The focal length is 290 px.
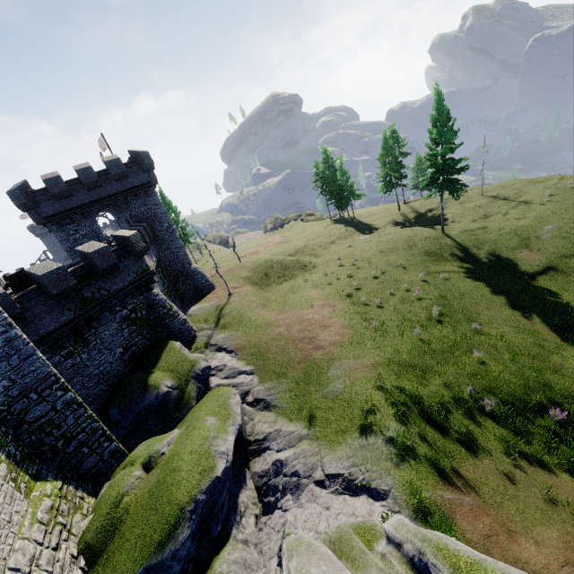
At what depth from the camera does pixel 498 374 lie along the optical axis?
16.7 m

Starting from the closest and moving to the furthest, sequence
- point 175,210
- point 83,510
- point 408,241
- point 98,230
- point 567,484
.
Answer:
1. point 567,484
2. point 83,510
3. point 98,230
4. point 408,241
5. point 175,210

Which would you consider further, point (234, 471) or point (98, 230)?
point (98, 230)

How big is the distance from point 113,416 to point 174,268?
17117 millimetres

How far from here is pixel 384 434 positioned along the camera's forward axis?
12008mm

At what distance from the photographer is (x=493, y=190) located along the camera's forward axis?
1780 inches

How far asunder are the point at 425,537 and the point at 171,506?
9.62m

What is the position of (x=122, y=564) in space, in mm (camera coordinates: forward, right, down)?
(9766, -5600, 9445)

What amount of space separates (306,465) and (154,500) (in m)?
6.24

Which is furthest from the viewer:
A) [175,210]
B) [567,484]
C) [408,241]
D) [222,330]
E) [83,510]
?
[175,210]

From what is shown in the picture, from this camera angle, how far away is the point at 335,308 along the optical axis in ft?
76.5

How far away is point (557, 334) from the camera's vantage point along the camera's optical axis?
19.3 metres

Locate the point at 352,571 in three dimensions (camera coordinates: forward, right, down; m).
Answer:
(5.29, 1.21, 5.24)

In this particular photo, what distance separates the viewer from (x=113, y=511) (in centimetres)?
1131

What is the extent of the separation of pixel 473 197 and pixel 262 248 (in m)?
35.9

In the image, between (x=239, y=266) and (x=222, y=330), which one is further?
(x=239, y=266)

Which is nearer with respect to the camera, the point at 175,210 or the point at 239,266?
the point at 239,266

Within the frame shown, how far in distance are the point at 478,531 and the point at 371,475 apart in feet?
11.2

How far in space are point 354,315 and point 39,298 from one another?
20.3 m

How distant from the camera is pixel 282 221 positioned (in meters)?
76.4

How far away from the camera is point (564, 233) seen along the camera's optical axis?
28.1 m

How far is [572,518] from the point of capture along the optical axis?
393 inches

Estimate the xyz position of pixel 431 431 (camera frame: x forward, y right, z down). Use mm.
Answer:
(12539, 6328, 6328)
